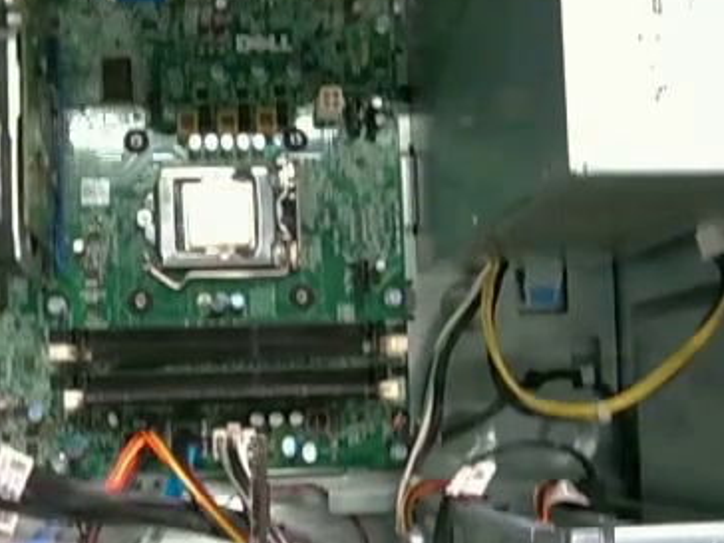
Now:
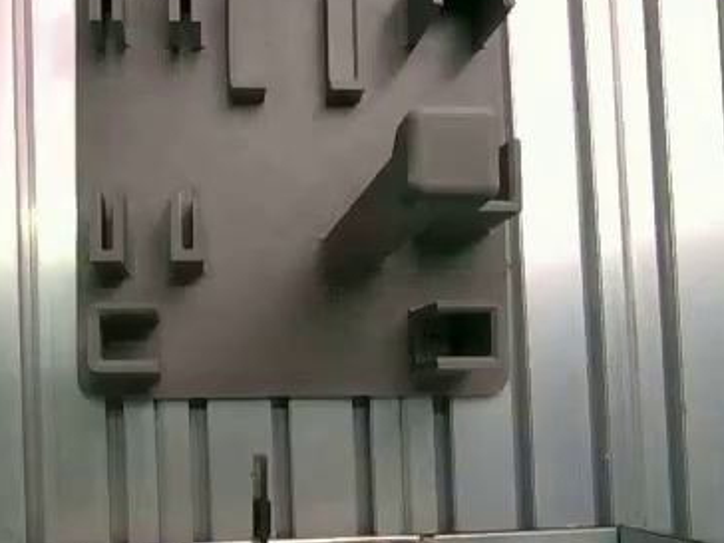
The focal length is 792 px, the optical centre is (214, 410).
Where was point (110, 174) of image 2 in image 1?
out of view
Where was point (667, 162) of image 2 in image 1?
out of view
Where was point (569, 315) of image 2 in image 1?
out of view
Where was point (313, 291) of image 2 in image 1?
out of view
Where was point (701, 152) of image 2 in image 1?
out of view
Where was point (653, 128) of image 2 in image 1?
out of view
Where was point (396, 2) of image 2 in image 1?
out of view
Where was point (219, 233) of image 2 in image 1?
out of view
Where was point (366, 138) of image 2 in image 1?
out of view
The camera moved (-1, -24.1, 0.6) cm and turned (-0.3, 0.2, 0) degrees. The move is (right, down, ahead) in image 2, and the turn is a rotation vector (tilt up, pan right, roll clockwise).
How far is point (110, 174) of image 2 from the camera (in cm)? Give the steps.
Same point in image 1: out of view, so can't triangulate
Depth by eye ≈ 37.0 cm
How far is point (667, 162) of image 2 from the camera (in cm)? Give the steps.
Same point in image 1: out of view, so can't triangulate
Depth by eye ≈ 39.0 cm
